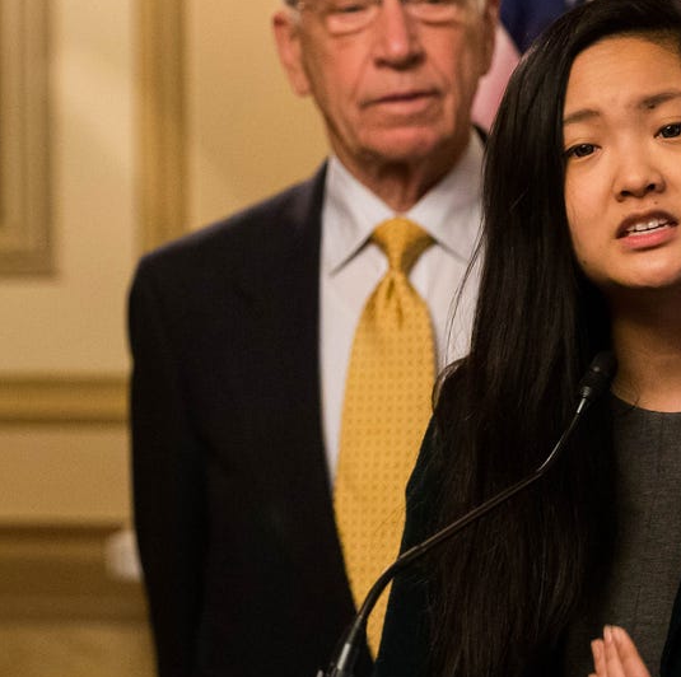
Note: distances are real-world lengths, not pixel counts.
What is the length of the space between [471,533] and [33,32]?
4.73 metres

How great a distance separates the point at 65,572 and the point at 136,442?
2.49 metres

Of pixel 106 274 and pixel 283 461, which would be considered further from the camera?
pixel 106 274

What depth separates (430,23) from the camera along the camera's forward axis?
211 inches

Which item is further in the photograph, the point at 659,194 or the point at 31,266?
the point at 31,266

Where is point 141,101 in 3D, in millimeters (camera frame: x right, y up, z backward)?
(-417, 498, -8056)

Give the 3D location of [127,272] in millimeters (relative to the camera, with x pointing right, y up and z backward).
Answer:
(-451, 139, -8154)

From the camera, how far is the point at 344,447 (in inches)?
206

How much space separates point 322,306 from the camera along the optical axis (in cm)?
546

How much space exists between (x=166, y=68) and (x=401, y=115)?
9.22 feet

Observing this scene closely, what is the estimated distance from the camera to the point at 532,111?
356cm

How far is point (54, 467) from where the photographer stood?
8.20 metres

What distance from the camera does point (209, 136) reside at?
8.03 m

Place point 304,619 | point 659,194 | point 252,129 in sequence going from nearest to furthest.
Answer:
point 659,194 < point 304,619 < point 252,129

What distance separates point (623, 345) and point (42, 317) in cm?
466

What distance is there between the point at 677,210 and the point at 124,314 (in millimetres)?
4864

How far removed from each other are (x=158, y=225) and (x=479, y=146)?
2591 millimetres

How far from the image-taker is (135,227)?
814 centimetres

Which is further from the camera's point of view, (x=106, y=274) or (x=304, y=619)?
(x=106, y=274)

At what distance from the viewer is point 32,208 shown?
8244 millimetres

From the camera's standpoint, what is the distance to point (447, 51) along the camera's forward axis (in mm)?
5323

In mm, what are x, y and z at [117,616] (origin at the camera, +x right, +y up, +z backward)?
(-475, -593, -8192)

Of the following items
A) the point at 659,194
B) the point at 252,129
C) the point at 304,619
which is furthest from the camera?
the point at 252,129
